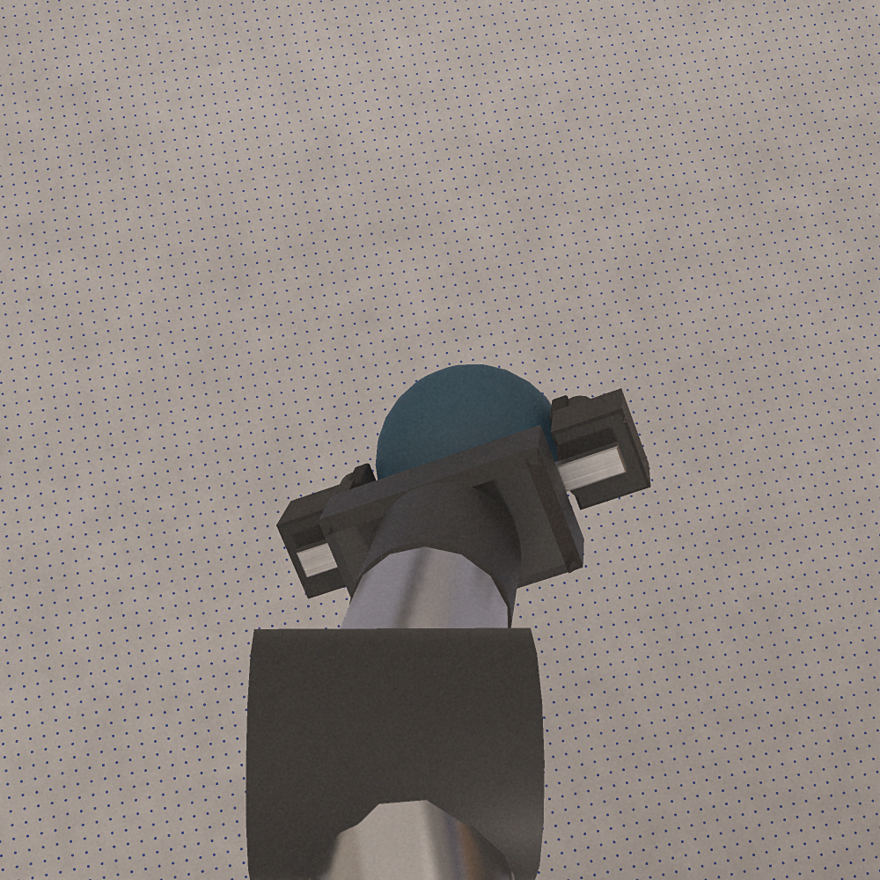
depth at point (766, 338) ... 1.58 meters
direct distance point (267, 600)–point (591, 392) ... 0.38 meters
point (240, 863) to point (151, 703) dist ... 0.17 meters
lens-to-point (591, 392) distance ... 1.55 meters
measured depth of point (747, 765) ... 1.43 meters
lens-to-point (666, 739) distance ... 1.43 meters
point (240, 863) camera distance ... 1.37 meters
